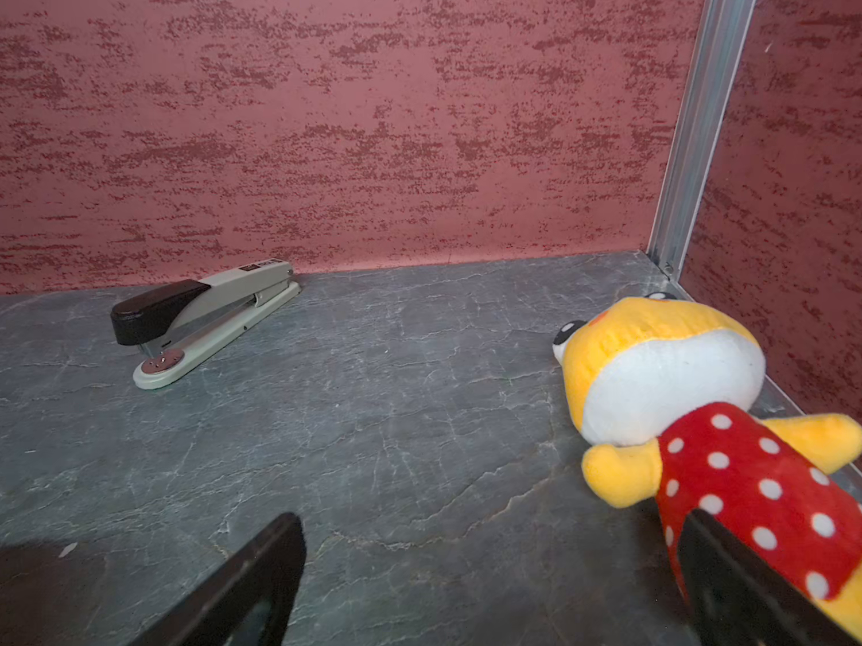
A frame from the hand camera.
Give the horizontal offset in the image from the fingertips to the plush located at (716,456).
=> 10.3 cm right, approximately.
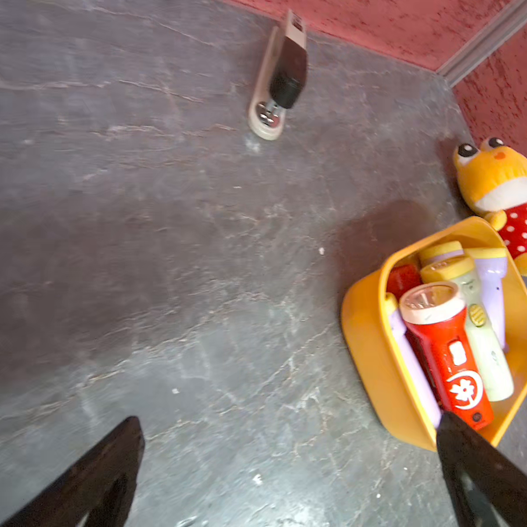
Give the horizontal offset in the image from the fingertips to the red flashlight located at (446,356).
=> 12.4 cm right, approximately.
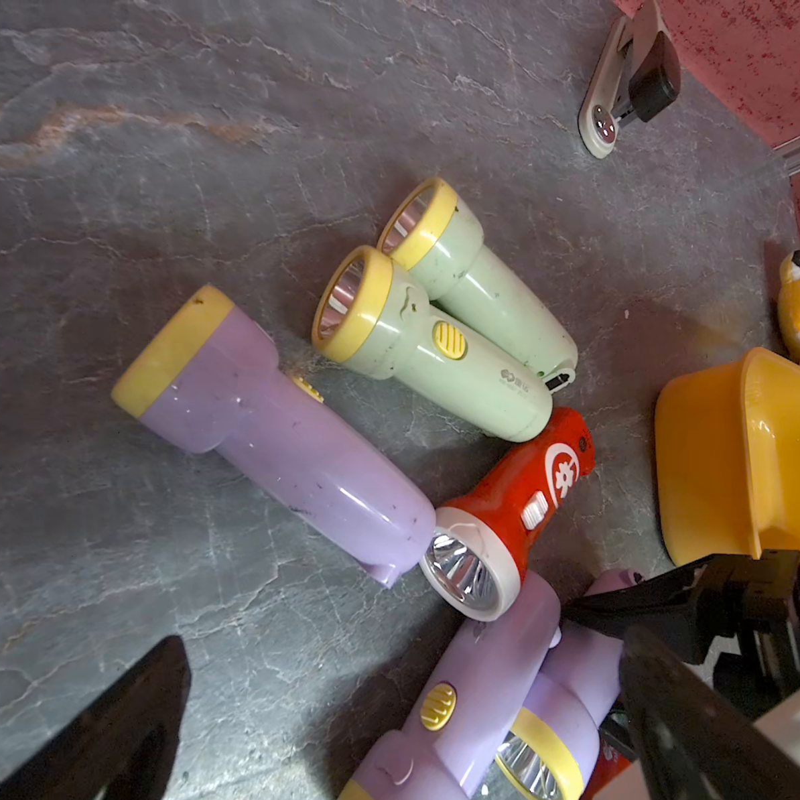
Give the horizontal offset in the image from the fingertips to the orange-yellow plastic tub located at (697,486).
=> 19.4 cm right, approximately.
